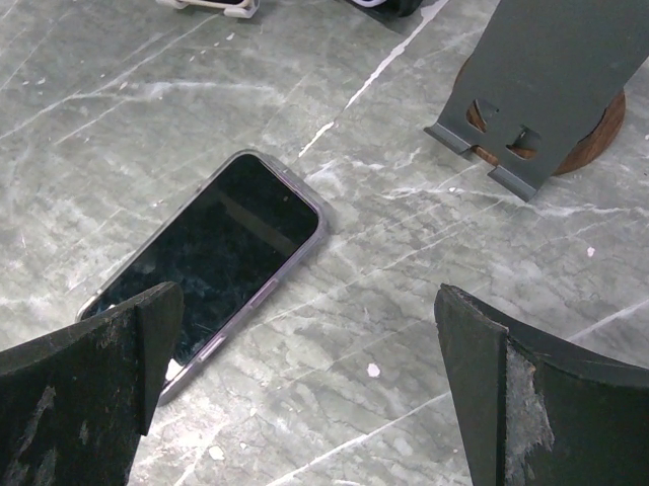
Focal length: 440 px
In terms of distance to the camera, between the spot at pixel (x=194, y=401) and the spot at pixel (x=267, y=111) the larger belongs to the spot at pixel (x=267, y=111).
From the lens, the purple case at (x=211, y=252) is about 9.9 inches away.
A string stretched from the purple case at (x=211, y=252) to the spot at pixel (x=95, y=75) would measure 6.7 inches.
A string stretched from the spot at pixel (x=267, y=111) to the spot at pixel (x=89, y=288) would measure 6.2 inches.
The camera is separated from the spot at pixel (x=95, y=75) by 12.3 inches.
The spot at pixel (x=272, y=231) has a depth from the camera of 9.8 inches.
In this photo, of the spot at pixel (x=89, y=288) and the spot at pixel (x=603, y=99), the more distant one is the spot at pixel (x=89, y=288).
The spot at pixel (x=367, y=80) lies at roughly 10.9 inches from the camera.
